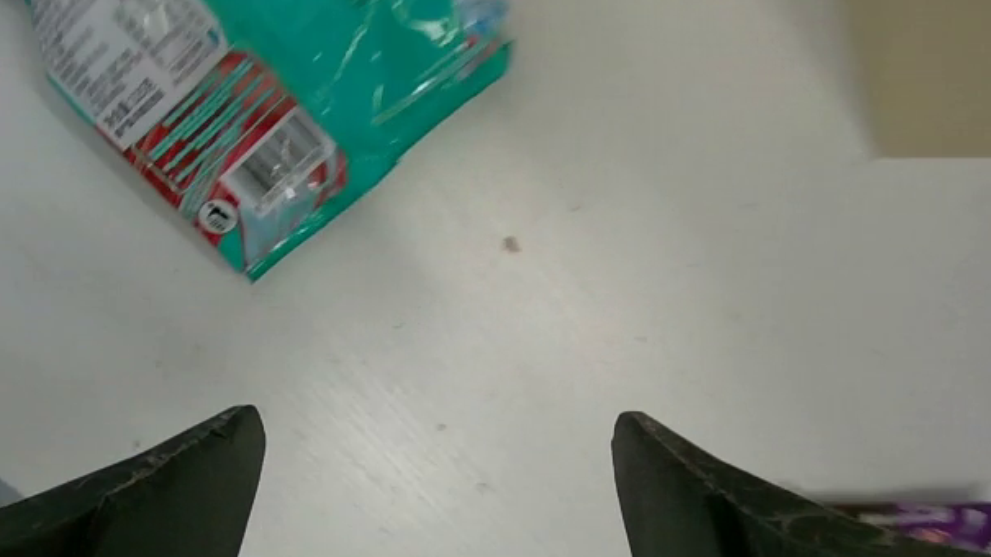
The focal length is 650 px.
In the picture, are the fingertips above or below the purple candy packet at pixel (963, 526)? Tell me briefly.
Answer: The fingertips appear above the purple candy packet at pixel (963, 526) in the picture.
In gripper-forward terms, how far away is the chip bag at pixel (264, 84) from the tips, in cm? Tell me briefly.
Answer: Something like 10.8 centimeters.
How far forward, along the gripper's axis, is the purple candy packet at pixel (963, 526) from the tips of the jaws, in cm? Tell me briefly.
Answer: Around 5.6 centimeters to go.
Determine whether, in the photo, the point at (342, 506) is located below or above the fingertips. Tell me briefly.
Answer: In the photo, the point at (342, 506) is below the fingertips.
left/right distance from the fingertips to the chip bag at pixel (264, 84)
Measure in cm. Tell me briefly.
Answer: 5.5 centimeters to the left.
